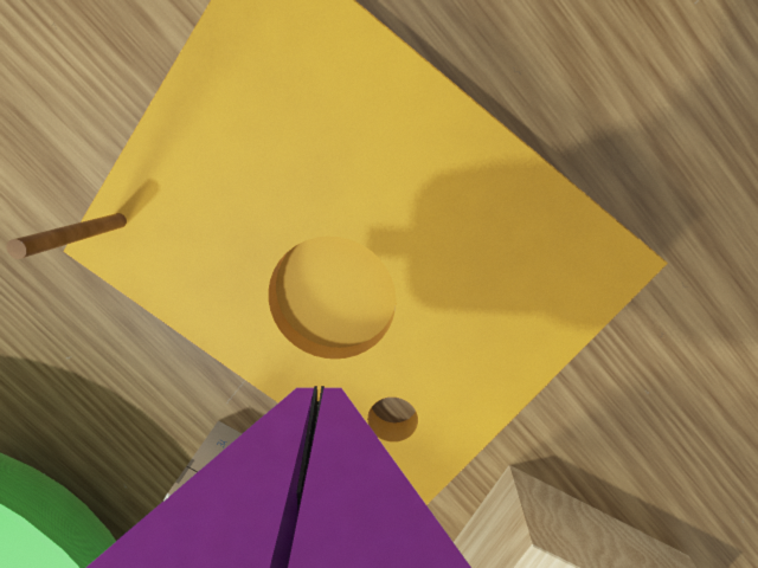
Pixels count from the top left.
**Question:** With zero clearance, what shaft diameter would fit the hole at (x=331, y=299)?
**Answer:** ~2 inches

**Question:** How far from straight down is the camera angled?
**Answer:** ~16°

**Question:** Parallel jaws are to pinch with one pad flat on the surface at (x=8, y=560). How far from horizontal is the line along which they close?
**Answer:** ~90°

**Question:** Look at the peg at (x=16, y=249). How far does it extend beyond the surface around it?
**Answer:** ~2 inches

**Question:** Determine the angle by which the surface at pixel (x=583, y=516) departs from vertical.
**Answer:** ~0°

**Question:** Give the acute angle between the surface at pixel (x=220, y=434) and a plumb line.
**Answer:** ~0°

